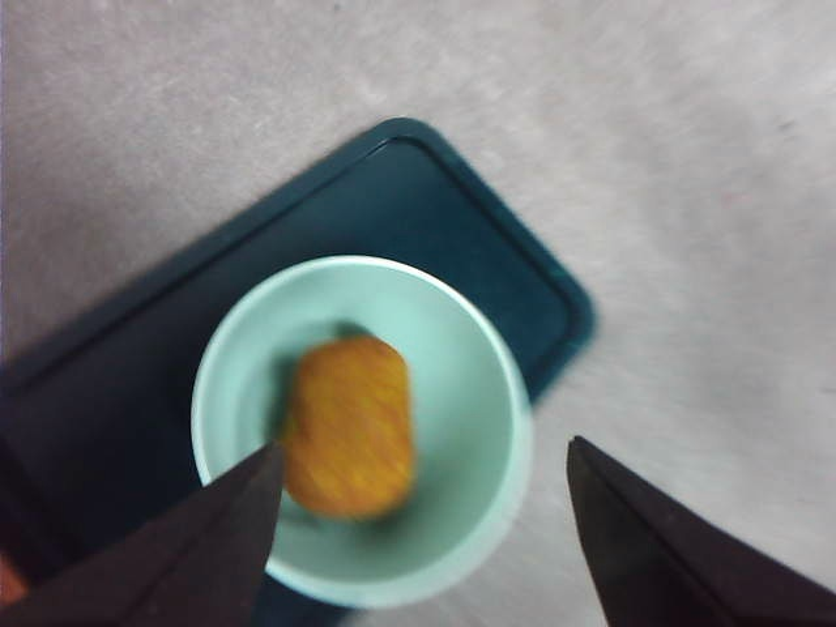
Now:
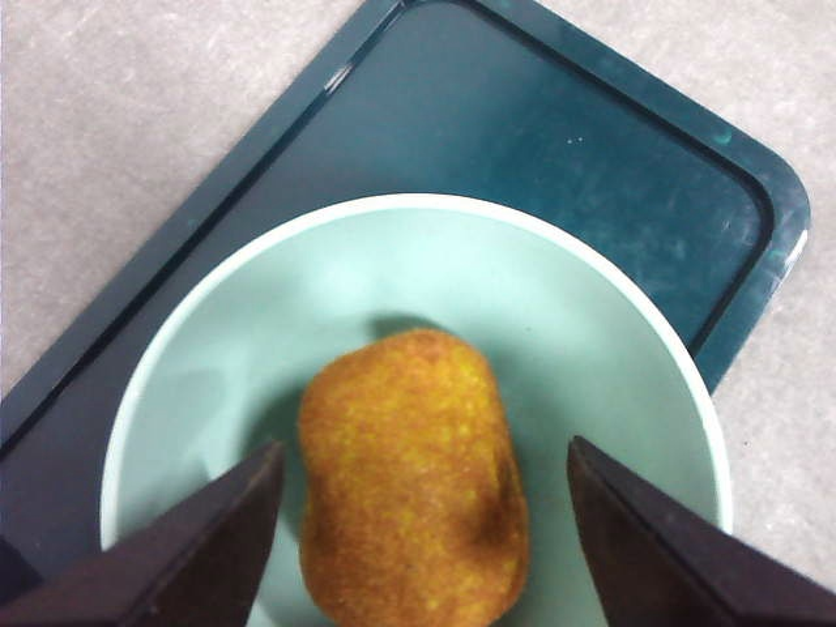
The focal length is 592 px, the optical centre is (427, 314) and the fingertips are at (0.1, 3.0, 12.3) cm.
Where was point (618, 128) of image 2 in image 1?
[500, 251]
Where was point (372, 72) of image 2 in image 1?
[361, 176]
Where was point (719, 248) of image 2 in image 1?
[543, 334]
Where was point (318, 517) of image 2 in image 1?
[299, 428]
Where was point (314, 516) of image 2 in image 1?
[300, 423]
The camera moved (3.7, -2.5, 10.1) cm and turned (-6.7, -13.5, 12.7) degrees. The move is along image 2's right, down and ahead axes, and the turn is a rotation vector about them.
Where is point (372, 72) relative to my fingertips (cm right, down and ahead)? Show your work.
In image 1: (361, 176)
Lens distortion: small
With the camera's turn undone = (361, 176) rotated by (6.7, 13.5, -12.7) degrees = (463, 105)
Shift in x = 463 − 372 = 91 px
Pixels from centre = 463 − 427 = 36 px
Depth = (focal length × move right − pixels from centre × move ahead) / shift = (592 × 3.7 − 36 × 10.1) / 91 = (2190.4 − 363.6) / 91 = 1826.8 / 91 = 20.1 cm
Right of the camera = (x − centre x) × depth / focal length = (372 − 427) × 20.1 / 592 = -1.9 cm
Down from the camera = (y − centre y) × depth / focal length = (72 − 314) × 20.1 / 592 = -8.2 cm
From the fingertips = (right, down, depth) − fingertips = (-1.9, -8.2, 20.1) − (0.1, 3.0, 12.3) = (-2.0, -11.2, 7.8) cm
Between the fingers? no
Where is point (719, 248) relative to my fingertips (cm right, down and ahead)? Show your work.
In image 1: (543, 334)
Lens distortion: small
With the camera's turn undone = (543, 334) rotated by (6.7, 13.5, -12.7) degrees = (692, 219)
Shift in y = 219 − 248 = -29 px
Pixels from centre = 219 − 314 = -95 px
Depth = (focal length × move down − pixels from centre × move ahead) / shift = (592 × (-2.5) − (-95) × 10.1) / (-29) = (-1480 − (-959.5)) / (-29) = -520.5 / (-29) = 17.9 cm
Right of the camera = (x − centre x) × depth / focal length = (719 − 427) × 17.9 / 592 = 8.8 cm
Down from the camera = (y − centre y) × depth / focal length = (248 − 314) × 17.9 / 592 = -2.0 cm
From the fingertips = (right, down, depth) − fingertips = (8.8, -2.0, 17.9) − (0.1, 3.0, 12.3) = (8.7, -5.0, 5.6) cm
Between the fingers? no
